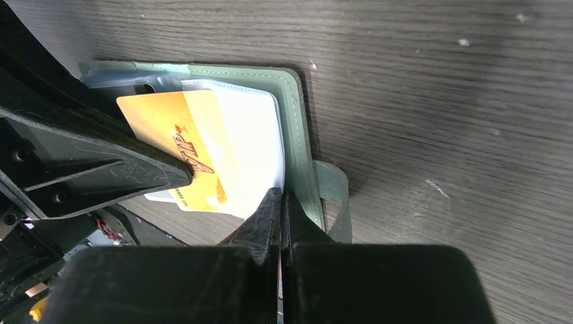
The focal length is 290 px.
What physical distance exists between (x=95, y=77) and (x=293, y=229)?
0.151m

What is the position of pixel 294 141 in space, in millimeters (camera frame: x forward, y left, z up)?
(124, -3, 9)

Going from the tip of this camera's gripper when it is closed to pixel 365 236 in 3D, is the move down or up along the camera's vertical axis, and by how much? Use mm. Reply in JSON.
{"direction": "down", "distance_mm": 19}

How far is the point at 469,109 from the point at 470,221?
4.5 centimetres

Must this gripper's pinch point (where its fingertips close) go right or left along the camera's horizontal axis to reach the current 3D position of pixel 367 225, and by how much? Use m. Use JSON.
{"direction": "right", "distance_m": 0.040}

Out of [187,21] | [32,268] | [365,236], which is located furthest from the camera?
[32,268]

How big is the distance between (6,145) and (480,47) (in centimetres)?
19.5

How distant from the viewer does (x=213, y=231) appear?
246mm

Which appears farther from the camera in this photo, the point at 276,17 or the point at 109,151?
the point at 109,151

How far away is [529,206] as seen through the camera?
0.091 meters

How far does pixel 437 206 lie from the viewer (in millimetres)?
110

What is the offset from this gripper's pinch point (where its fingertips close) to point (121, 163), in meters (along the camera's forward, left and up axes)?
(0.008, 0.087, 0.017)

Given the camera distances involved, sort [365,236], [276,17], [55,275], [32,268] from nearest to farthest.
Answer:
[276,17] < [365,236] < [32,268] < [55,275]

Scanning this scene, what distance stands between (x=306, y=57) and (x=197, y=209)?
132 millimetres

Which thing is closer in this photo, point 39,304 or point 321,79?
point 321,79

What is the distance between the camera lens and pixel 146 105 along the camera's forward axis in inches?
5.71

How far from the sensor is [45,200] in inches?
6.15

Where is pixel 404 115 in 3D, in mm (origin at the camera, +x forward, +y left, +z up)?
(95, -38, 16)

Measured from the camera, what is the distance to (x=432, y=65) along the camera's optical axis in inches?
3.22

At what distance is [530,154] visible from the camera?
3.23 inches

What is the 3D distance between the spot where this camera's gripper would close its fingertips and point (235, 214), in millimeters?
51

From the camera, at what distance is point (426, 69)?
0.083 m

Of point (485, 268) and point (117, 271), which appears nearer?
point (117, 271)

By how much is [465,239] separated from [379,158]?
0.046m

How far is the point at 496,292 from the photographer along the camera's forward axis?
0.120 m

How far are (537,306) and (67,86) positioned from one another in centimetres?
23.5

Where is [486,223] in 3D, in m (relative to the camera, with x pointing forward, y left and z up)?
(0.103, -0.070, -0.022)
